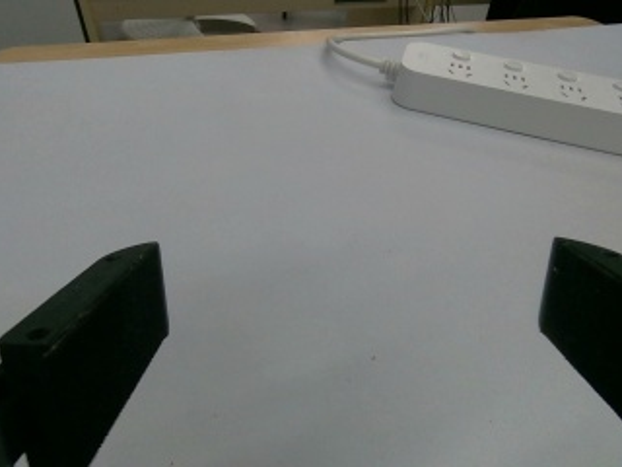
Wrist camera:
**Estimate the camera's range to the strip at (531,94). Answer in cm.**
30.6 centimeters

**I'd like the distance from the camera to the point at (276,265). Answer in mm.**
209 millimeters

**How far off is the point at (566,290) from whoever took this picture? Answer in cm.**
9.3 centimeters

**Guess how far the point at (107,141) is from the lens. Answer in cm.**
27.5 centimeters

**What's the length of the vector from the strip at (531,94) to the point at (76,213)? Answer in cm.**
31.1 centimeters

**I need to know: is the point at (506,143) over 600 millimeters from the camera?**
no

